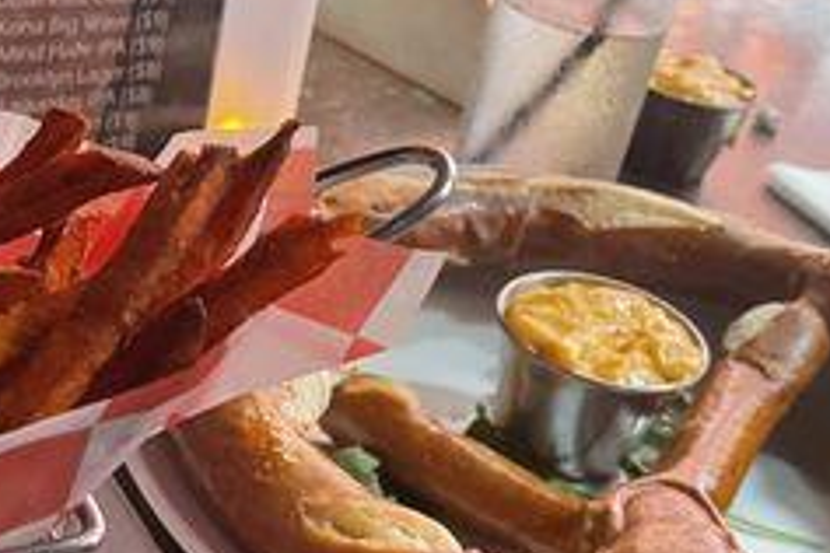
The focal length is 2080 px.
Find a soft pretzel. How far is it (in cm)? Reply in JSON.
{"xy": [670, 516], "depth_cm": 54.5}
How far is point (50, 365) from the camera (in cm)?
42.1
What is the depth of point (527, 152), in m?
0.802
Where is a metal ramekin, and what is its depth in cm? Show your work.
Pixel: (579, 400)
Opposite edges: (499, 327), (646, 435)
Apparent span = √((646 - 499)² + (435 - 327)²) = 182 px
Physical span ≈ 5.5 cm
Depth = focal length × physical span / apparent span = 2080 × 5.5 / 182 = 62.9 cm
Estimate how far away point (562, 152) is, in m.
0.796
